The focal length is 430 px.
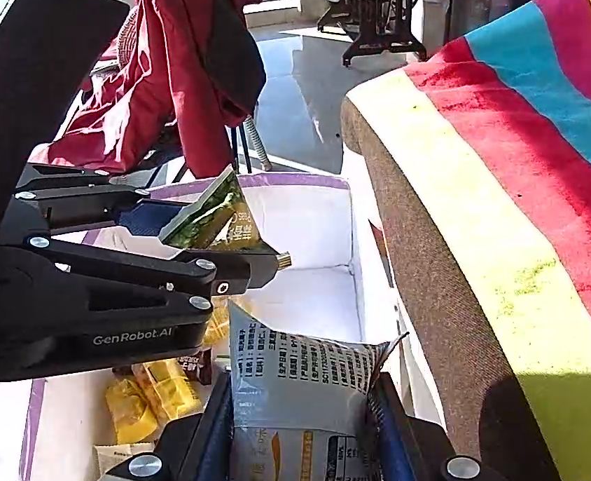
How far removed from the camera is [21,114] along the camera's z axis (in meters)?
0.09

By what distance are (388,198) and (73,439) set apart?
30.0 centimetres

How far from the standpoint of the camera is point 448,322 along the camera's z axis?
0.496ft

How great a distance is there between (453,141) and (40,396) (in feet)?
1.06

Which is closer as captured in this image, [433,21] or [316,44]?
[433,21]

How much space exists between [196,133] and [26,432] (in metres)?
0.49

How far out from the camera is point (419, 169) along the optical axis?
196 millimetres

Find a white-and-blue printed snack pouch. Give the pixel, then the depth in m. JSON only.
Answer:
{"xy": [302, 409], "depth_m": 0.095}

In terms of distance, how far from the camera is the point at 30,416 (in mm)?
248

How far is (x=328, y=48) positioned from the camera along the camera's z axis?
203.8 centimetres

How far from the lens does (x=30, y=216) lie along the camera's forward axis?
139 mm

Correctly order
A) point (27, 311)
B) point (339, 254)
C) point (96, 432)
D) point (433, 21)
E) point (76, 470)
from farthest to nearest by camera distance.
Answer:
point (433, 21) → point (339, 254) → point (96, 432) → point (76, 470) → point (27, 311)

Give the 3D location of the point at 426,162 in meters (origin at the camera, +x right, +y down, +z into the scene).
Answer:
(0.063, -0.038, 0.200)

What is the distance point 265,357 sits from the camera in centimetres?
10.1

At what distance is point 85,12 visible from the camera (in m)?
0.08

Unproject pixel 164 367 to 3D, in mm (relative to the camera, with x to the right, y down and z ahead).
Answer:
(-113, 108, 348)

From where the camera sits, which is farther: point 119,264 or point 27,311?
point 119,264

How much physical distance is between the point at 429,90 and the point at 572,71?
130 mm
